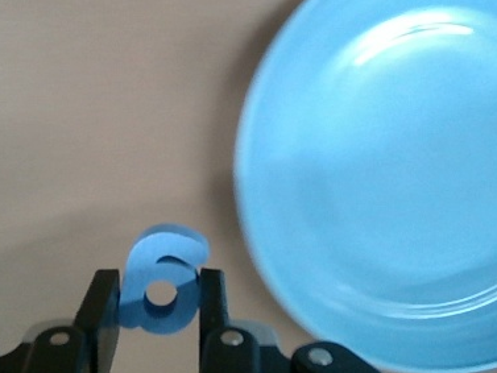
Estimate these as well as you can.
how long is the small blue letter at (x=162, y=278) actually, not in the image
32 mm
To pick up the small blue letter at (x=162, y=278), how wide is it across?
22 mm
